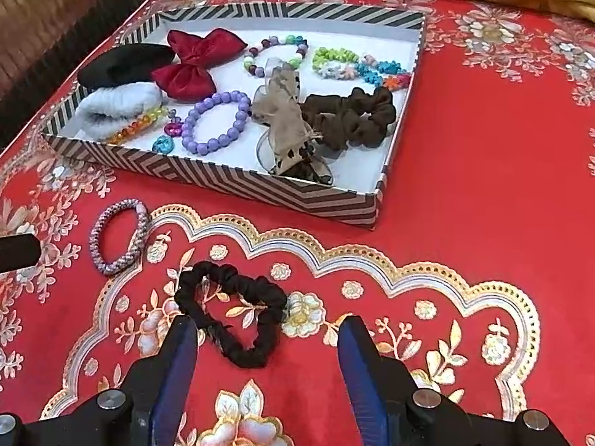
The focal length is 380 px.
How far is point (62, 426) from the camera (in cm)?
7.0
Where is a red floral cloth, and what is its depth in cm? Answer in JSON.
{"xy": [553, 255], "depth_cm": 18.8}
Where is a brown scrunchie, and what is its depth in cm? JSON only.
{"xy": [358, 119], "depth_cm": 26.0}
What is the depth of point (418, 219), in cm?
22.7
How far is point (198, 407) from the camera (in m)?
0.20
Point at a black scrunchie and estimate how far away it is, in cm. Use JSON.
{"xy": [256, 291], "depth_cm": 22.0}
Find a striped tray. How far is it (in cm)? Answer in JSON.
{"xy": [307, 197], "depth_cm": 22.8}
